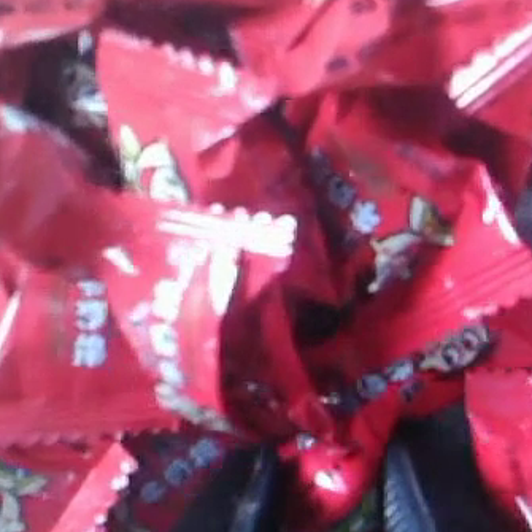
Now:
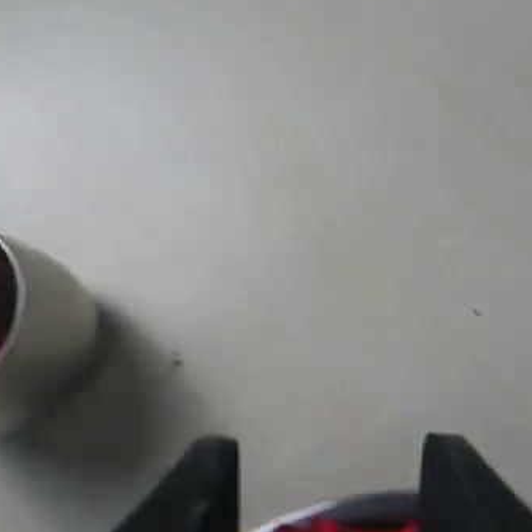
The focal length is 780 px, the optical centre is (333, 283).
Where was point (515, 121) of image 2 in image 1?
out of view
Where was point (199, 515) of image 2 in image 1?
on the gripper
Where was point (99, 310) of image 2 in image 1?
out of view
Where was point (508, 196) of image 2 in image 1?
out of view
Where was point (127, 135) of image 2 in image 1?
out of view
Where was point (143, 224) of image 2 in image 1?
out of view
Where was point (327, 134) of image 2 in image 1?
out of view
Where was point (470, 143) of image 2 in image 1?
out of view
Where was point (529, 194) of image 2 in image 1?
out of view
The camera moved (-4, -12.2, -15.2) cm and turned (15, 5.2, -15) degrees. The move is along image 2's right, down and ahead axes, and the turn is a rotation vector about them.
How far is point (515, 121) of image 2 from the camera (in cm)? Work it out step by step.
In image 1: out of view, so can't triangulate
Estimated depth ≈ 32.3 cm
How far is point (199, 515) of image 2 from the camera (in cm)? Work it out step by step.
In image 1: it moves with the camera, so can't triangulate
Estimated depth ≈ 9.0 cm
